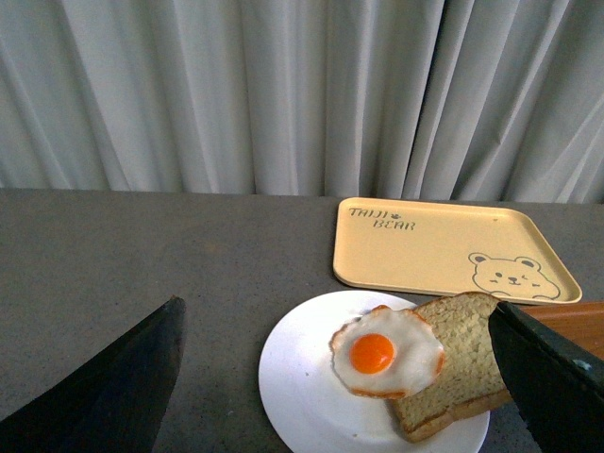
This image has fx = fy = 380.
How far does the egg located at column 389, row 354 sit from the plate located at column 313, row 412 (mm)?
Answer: about 83 mm
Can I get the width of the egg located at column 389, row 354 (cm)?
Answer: about 9.6 cm
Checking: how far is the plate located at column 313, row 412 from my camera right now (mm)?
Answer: about 327 mm
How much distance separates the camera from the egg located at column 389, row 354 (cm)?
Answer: about 33.3 cm
